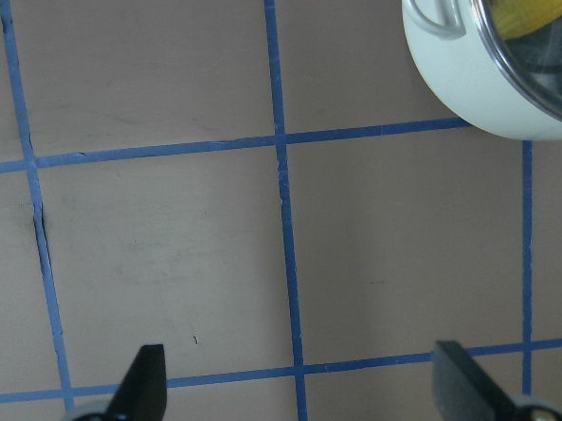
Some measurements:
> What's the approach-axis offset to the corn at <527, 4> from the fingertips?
188mm
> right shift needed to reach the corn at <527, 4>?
yes
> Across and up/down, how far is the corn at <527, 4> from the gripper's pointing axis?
189mm to the right and 183mm up
